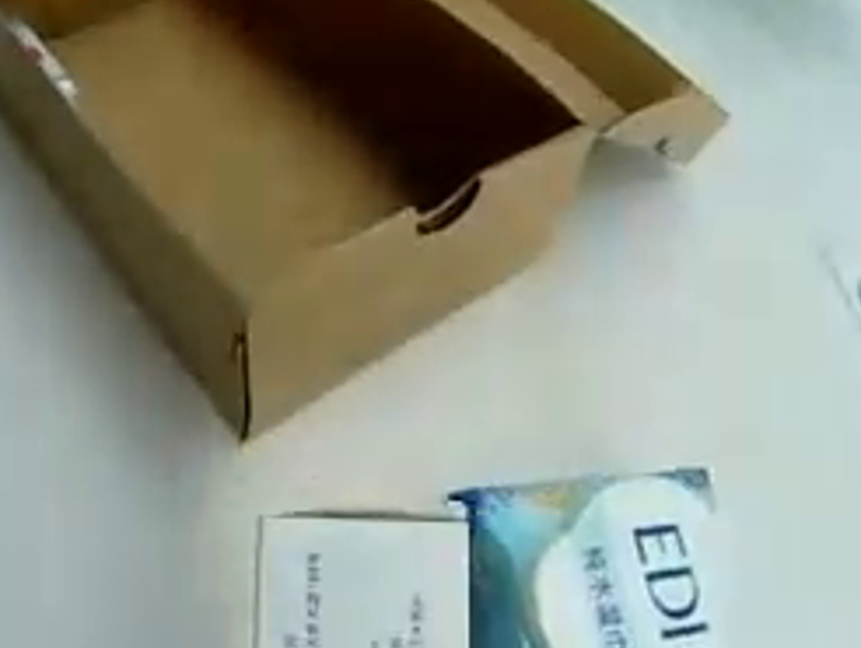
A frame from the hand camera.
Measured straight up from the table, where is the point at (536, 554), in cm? Its height is 6.4 centimeters.
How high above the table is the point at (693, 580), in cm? Its height is 6.5 centimeters.
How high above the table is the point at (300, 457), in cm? Its height is 0.0 centimeters.
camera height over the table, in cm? It's 25.2 centimeters up.
